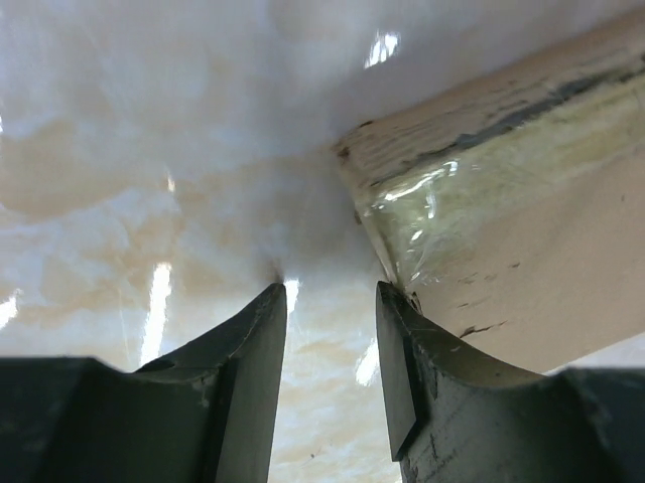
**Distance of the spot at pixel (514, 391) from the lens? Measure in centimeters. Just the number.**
4

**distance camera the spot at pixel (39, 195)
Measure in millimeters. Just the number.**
110

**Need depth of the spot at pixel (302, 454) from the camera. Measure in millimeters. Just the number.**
238

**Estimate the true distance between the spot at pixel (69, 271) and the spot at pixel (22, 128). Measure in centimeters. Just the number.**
5

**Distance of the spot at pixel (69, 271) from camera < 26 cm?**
Yes

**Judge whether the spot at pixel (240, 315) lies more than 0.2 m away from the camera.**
No

